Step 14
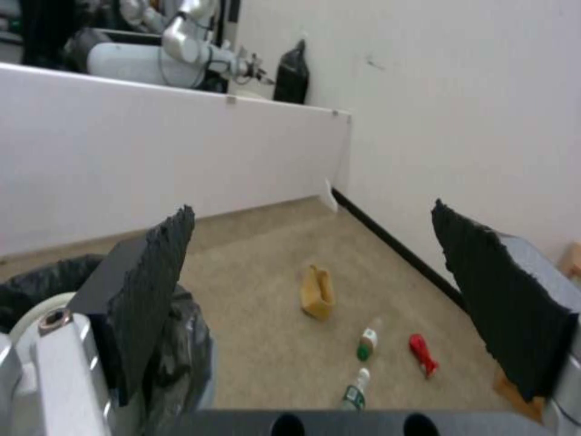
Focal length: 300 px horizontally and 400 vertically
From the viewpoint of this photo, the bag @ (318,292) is 106.8 centimeters away.
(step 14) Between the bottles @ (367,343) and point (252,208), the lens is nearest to the bottles @ (367,343).
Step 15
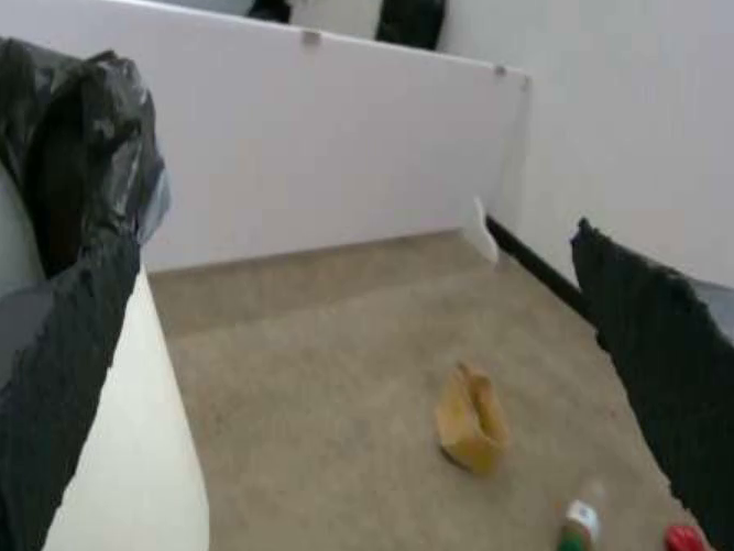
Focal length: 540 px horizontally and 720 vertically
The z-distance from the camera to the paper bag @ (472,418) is 99.3 centimeters.
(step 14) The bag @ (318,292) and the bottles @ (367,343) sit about 21.0 centimeters from each other.
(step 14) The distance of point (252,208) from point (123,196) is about 60.6 centimeters.
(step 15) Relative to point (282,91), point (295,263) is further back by 20.4 centimeters.
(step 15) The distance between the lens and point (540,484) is 104.6 centimeters.
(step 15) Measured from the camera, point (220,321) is 104.5 centimeters away.
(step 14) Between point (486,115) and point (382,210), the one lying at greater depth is point (382,210).
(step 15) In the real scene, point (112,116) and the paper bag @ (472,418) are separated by 86.4 centimeters, point to point.
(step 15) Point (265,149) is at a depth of 111.5 centimeters.
